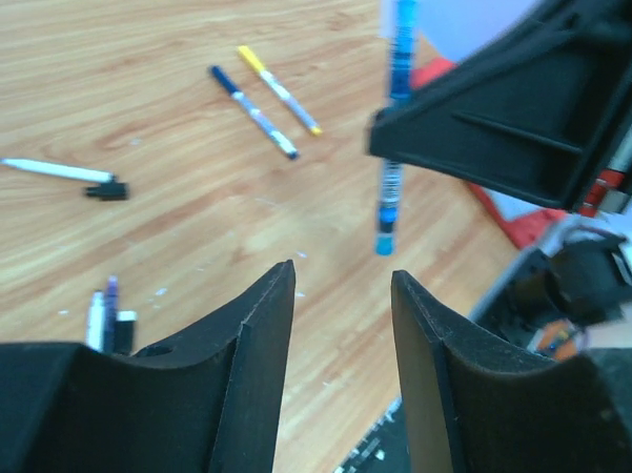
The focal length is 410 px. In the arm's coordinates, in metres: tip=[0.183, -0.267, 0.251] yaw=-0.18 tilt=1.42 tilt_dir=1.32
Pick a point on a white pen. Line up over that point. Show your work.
White pen: pixel (40, 167)
Where the gripper would land: (219, 379)
Gap right in the picture ≈ -0.178 m
Gap up in the picture ≈ 0.148 m
Picture right, in the arm's axes = (cos(yaw), sin(yaw)) = (cos(-0.18), sin(-0.18)) = (0.984, -0.179)
Picture up, in the arm's axes = (-sin(yaw), cos(yaw)) = (0.179, 0.984)
Move = gap right × picture right + gap up × picture up = -0.178 × (0.984, -0.179) + 0.148 × (0.179, 0.984) = (-0.149, 0.177) m
Target = tip + move = (0.183, -0.267) + (-0.149, 0.177) = (0.034, -0.090) m
Length of the move = √((-0.149)² + 0.177²) = 0.231 m
Lined up before moving (within 0.02 m)? 0.231 ≥ 0.02, so no
